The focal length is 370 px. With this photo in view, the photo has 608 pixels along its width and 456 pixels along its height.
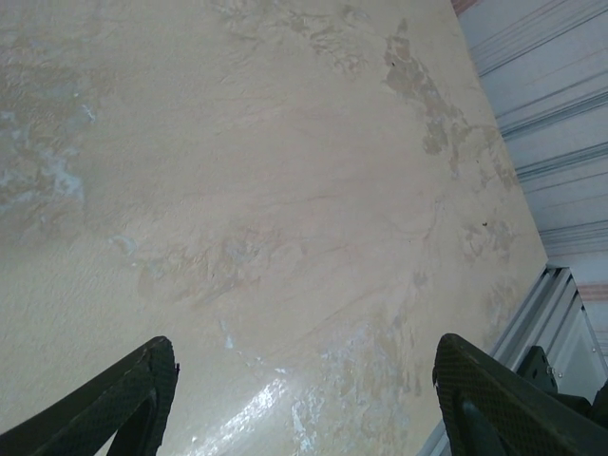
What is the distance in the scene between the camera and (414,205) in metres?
0.387

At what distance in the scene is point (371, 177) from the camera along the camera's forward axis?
0.354 m

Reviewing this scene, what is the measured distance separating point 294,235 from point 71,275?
14.9cm

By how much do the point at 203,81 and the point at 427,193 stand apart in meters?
0.263

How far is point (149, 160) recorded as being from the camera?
0.748 feet

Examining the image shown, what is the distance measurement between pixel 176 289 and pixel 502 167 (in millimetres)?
501

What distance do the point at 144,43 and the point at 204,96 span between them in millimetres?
49

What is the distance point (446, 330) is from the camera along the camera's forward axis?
1.242 ft

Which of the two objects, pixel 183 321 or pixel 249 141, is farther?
pixel 249 141

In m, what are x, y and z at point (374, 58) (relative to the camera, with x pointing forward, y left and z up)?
(0.396, -0.080, 0.180)

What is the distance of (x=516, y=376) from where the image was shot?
70 mm

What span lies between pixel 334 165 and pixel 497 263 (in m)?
0.284

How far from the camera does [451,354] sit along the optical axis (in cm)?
8.5

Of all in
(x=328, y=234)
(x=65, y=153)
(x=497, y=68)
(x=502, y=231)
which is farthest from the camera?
(x=497, y=68)

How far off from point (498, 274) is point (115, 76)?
1.524ft

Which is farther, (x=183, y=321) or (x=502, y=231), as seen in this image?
(x=502, y=231)

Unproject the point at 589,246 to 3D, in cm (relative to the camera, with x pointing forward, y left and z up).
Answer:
(59.2, -46.7, -3.4)

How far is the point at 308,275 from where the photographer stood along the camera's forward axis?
11.23 inches

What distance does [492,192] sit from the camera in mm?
503

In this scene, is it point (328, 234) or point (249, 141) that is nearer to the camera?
point (249, 141)

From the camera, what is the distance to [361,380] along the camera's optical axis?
297 mm

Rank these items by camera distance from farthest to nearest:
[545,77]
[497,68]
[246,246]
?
1. [497,68]
2. [545,77]
3. [246,246]

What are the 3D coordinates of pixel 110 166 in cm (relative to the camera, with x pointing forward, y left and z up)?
(21.4, 11.0, 3.4)
